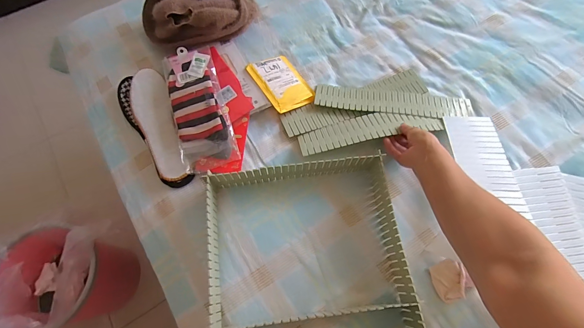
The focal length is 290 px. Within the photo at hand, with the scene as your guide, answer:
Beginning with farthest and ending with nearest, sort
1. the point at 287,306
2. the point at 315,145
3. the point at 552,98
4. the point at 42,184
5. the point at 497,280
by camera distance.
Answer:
the point at 42,184
the point at 552,98
the point at 315,145
the point at 287,306
the point at 497,280

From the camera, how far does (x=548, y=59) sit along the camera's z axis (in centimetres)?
64.3

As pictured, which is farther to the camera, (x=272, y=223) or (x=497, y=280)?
(x=272, y=223)

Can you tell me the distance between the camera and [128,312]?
91.2 cm

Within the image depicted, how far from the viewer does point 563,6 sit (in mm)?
689

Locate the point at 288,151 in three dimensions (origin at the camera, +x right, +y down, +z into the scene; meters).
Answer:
(-0.007, -0.024, 0.579)

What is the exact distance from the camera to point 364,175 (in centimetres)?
56.2

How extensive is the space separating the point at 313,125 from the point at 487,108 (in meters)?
0.362

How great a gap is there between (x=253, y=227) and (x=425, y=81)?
0.474 metres

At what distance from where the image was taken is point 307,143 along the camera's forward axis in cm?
56.9

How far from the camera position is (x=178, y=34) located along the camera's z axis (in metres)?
0.598

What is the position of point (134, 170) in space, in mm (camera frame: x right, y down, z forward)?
(-309, 12, 574)

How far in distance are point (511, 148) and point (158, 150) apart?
0.693m

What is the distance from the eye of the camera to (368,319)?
0.480 metres

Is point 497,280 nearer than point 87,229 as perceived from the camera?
Yes

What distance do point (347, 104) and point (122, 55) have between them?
505 mm

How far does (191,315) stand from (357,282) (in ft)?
0.936

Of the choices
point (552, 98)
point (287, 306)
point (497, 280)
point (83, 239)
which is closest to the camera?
point (497, 280)

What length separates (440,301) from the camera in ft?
1.595

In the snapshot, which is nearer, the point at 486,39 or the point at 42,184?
the point at 486,39

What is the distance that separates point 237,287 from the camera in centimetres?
48.9

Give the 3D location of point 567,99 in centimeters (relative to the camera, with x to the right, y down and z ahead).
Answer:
(57.6, -13.6, 61.3)

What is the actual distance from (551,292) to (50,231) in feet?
3.309
